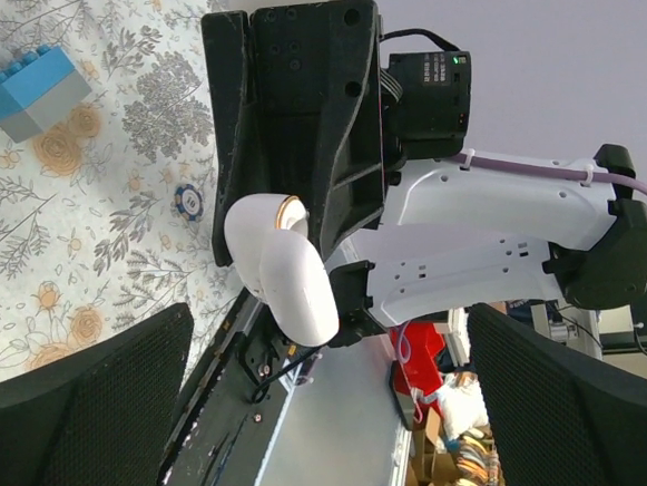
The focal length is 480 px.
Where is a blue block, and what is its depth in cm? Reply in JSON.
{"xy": [10, 91], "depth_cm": 31.4}
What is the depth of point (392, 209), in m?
0.382
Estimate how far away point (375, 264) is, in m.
0.559
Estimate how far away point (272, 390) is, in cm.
58.6
